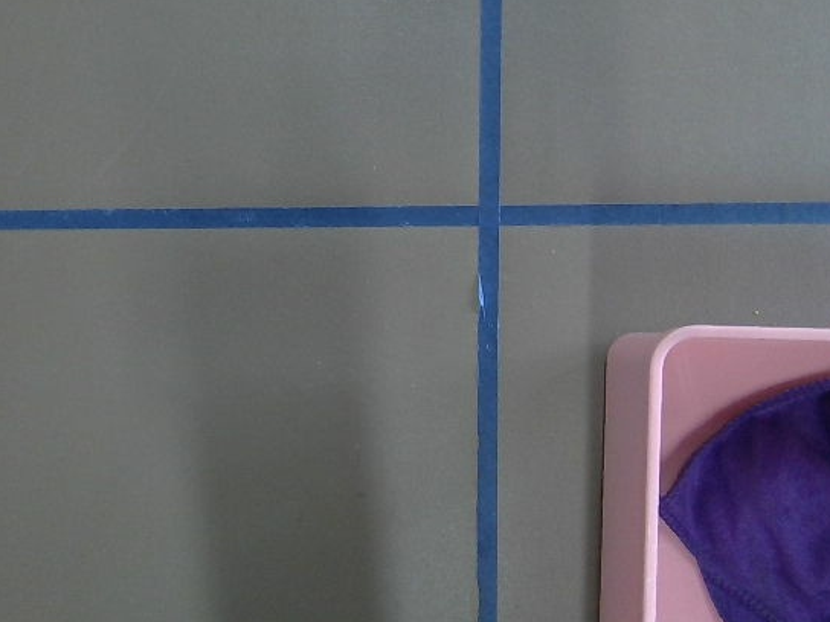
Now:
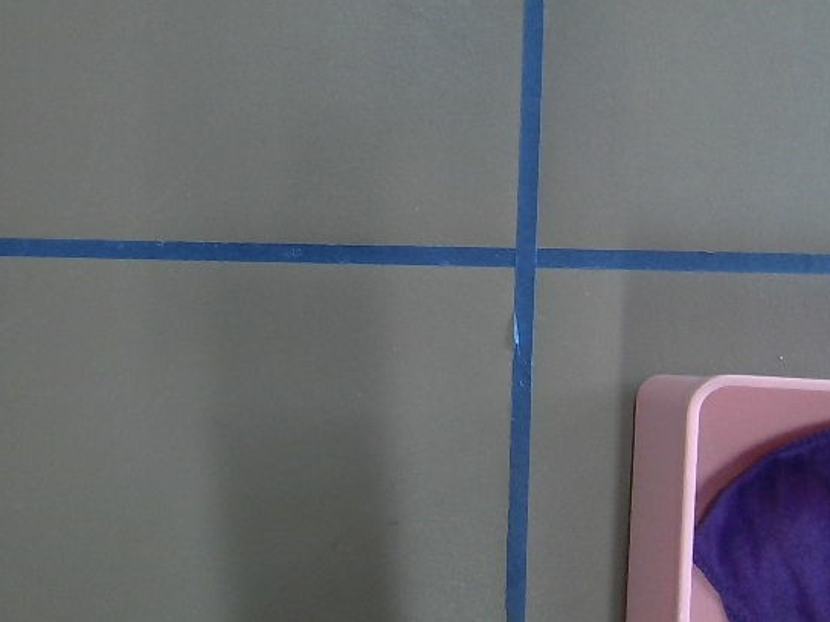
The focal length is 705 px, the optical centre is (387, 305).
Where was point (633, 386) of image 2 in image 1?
[604, 347]
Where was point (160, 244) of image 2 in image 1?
[108, 213]
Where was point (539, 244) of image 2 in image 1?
[502, 201]
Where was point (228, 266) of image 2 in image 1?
[179, 233]
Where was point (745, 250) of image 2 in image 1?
[717, 201]
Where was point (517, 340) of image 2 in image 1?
[483, 302]
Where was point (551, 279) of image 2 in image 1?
[516, 237]
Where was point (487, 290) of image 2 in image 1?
[450, 251]
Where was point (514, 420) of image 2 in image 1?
[482, 385]
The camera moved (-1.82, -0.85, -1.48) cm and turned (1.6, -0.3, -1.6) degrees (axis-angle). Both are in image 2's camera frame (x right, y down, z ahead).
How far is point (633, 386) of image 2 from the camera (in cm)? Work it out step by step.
Same point in image 1: (604, 347)
Lens distortion: small
With the camera's turn undone = (604, 347) rotated by (-1.6, 0.3, 1.6) degrees = (607, 373)
Disparity in x = 607 - 633 = -26 px
Pixels from centre = 607 - 387 = 220 px
Depth = (focal length * move right - pixels from centre * move ahead) / disparity = (705 * (-1.82) - 220 * (-1.48)) / (-26) = (-1283.1 - (-325.6)) / (-26) = -957.5 / (-26) = 36.8 cm
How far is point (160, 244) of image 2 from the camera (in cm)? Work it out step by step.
Same point in image 1: (108, 213)
Lens distortion: small
With the camera's turn undone = (108, 213) rotated by (-1.6, 0.3, 1.6) degrees = (116, 225)
Disparity in x = 116 - 160 = -44 px
Pixels from centre = 116 - 387 = -271 px
Depth = (focal length * move right - pixels from centre * move ahead) / disparity = (705 * (-1.82) - (-271) * (-1.48)) / (-44) = (-1283.1 - 401.08) / (-44) = -1684.18 / (-44) = 38.3 cm
